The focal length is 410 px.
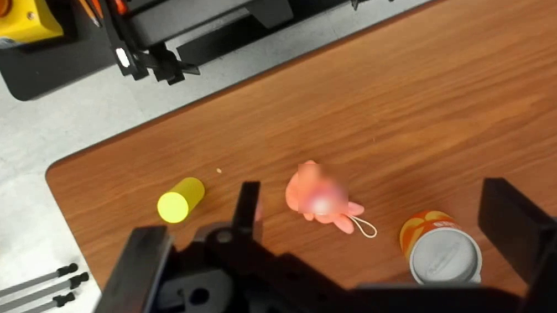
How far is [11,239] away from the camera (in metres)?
1.354

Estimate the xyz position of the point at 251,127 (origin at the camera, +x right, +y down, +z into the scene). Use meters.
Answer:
(-0.028, -0.031, 0.435)

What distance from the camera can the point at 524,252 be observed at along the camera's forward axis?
5.04 inches

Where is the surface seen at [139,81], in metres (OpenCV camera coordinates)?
(-0.411, -0.222, 1.226)

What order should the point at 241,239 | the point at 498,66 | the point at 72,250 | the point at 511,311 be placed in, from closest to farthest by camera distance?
the point at 511,311 → the point at 241,239 → the point at 498,66 → the point at 72,250

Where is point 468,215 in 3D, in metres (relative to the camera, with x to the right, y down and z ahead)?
(0.203, 0.064, 0.424)

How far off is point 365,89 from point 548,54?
0.184 m

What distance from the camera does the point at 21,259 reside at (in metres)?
1.362

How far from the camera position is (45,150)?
1.292 metres

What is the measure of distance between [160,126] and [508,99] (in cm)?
36.4

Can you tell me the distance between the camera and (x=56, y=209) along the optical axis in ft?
4.327

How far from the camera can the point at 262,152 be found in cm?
43.9

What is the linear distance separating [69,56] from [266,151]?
0.248 meters

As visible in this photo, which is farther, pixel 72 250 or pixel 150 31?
pixel 72 250

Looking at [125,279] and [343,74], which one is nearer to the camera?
[125,279]

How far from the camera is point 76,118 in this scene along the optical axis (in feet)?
4.150

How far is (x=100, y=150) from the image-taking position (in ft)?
1.507

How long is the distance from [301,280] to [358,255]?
1.234 feet

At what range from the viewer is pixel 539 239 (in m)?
0.121

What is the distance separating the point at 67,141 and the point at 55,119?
2.88 inches

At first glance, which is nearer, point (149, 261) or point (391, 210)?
point (149, 261)

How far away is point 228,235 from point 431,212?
0.347m

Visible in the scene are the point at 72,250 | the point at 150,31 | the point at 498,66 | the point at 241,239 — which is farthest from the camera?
the point at 72,250
